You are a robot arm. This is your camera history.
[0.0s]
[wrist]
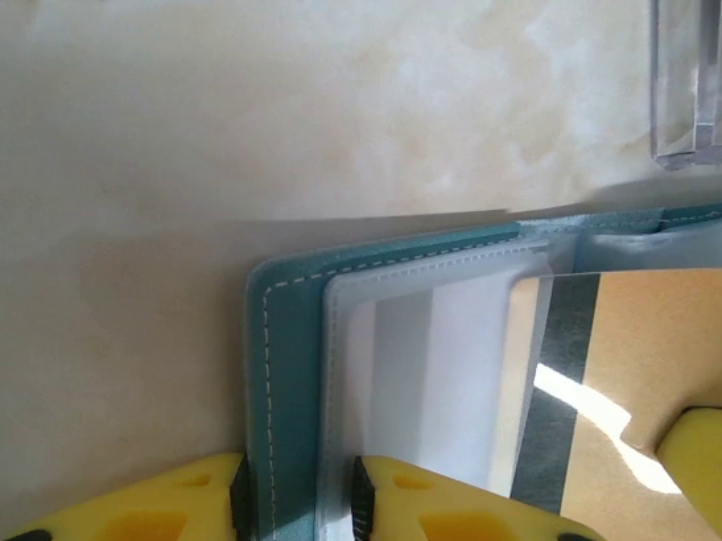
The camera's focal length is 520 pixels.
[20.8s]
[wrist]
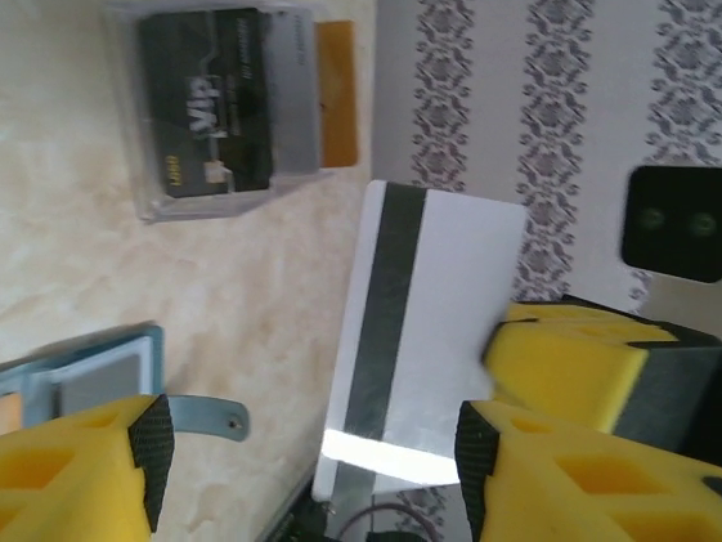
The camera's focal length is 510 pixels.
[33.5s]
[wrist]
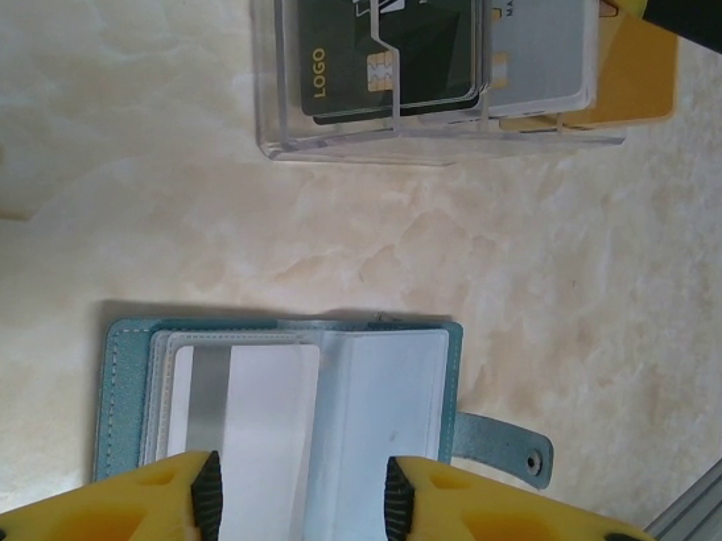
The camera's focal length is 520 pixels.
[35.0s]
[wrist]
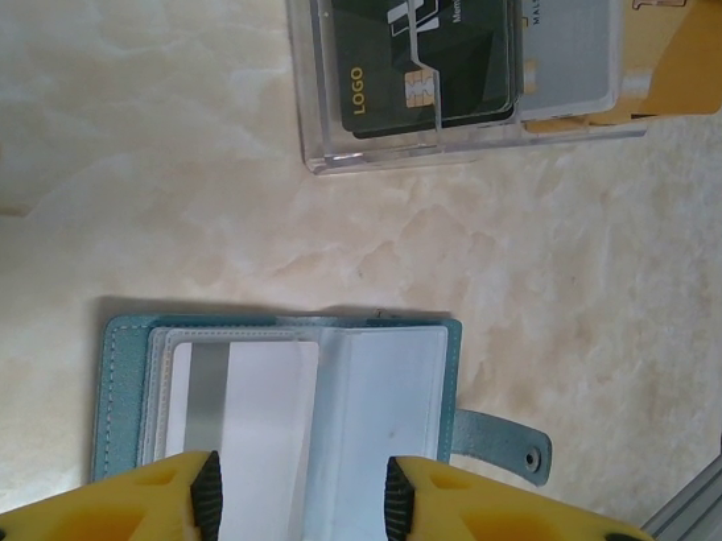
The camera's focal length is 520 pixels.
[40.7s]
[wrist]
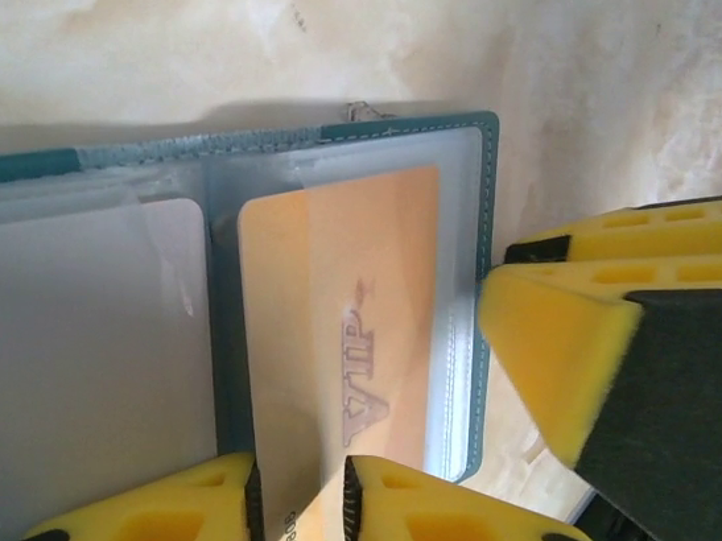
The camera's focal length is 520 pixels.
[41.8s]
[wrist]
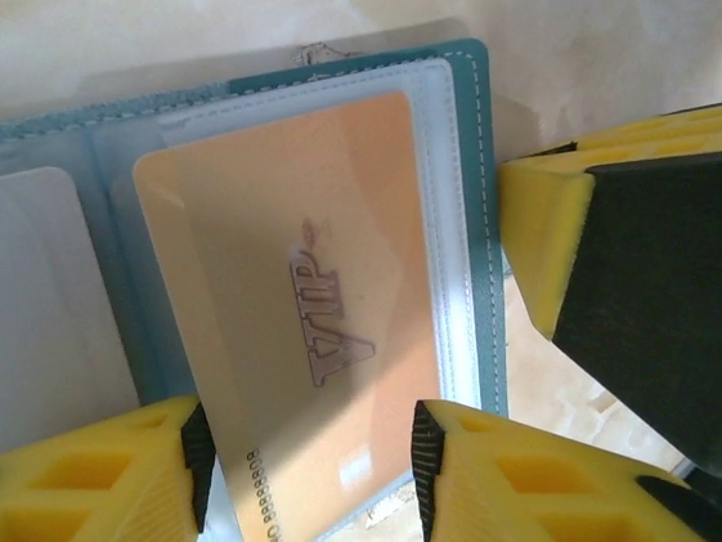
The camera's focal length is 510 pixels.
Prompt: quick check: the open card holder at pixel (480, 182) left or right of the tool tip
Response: right

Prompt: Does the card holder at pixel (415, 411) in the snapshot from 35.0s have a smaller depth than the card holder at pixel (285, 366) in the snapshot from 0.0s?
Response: No

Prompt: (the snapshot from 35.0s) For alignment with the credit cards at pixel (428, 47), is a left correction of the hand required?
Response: No

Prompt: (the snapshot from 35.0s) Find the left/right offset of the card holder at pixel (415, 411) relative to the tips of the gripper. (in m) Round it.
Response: right: 0.05

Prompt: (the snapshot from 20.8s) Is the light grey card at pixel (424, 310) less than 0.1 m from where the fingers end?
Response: Yes

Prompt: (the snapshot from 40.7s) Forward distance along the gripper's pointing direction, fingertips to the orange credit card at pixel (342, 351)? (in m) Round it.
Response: 0.01

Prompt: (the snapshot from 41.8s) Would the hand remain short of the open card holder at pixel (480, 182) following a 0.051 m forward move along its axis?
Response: No

